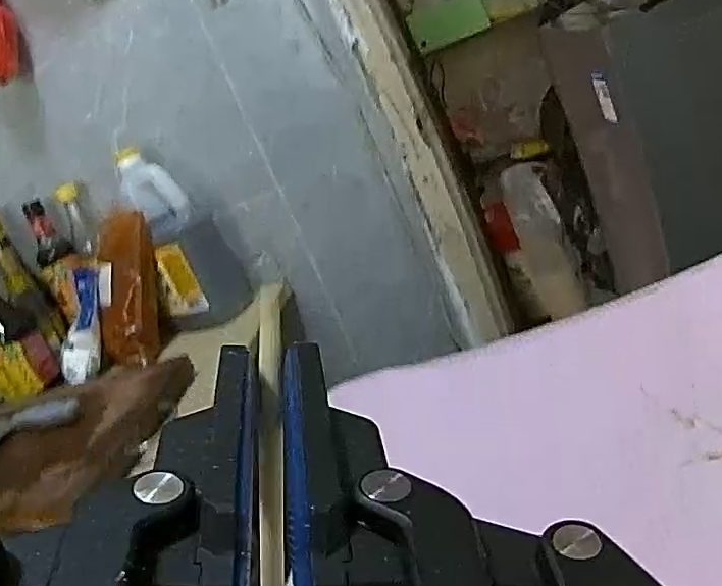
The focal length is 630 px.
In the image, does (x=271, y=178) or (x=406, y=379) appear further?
(x=271, y=178)

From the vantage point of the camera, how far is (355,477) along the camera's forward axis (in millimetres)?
90

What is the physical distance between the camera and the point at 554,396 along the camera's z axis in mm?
401

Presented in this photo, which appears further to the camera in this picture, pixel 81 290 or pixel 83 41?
pixel 81 290

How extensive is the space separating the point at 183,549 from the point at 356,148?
0.729m

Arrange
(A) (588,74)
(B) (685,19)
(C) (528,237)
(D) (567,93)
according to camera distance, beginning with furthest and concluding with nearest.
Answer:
(C) (528,237) > (D) (567,93) > (A) (588,74) > (B) (685,19)

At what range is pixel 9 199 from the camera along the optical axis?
33.68 inches

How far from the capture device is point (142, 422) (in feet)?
1.796

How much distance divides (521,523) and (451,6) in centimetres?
172.2

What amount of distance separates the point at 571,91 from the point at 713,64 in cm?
39.7

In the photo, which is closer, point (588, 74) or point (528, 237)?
point (588, 74)

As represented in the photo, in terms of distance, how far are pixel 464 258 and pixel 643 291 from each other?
388 mm

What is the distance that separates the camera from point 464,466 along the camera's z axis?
1.237 feet

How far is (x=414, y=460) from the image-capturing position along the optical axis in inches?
15.72

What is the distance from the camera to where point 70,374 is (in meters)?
0.741

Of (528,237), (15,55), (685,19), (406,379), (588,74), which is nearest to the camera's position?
(406,379)

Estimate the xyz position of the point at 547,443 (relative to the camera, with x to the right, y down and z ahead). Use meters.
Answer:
(0.115, 0.093, 0.365)

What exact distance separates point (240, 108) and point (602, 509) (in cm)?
64.3

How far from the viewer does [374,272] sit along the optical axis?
2.748 ft

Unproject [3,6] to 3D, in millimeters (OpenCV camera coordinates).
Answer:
(-495, -396, 707)

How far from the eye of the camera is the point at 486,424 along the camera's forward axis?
0.404 metres

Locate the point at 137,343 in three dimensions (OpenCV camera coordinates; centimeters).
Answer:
(-27.3, 6.8, 74.1)

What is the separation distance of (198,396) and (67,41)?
20.62 inches
